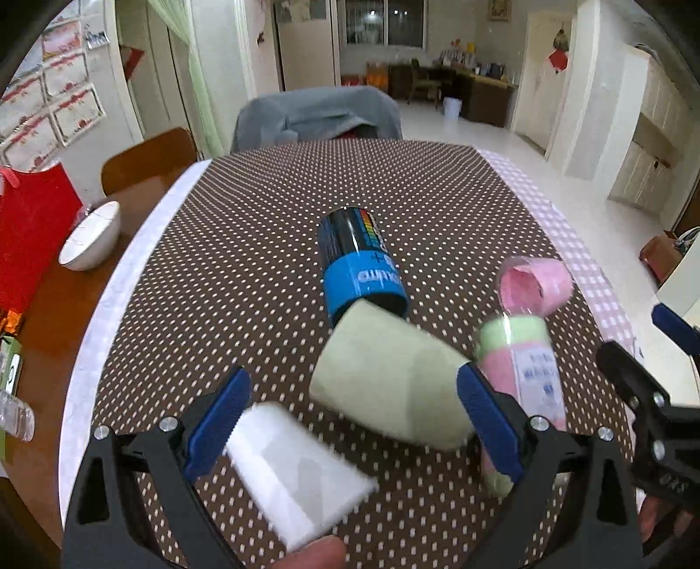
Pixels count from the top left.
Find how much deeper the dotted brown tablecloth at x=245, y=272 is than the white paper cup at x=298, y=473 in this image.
16.7 cm
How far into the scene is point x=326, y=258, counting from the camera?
21.6 cm
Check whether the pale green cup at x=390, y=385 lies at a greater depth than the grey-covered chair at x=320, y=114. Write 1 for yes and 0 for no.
0
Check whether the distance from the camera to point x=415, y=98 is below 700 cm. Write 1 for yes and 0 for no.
1
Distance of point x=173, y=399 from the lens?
19.5 cm
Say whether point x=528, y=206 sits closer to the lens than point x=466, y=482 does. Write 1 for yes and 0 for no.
0
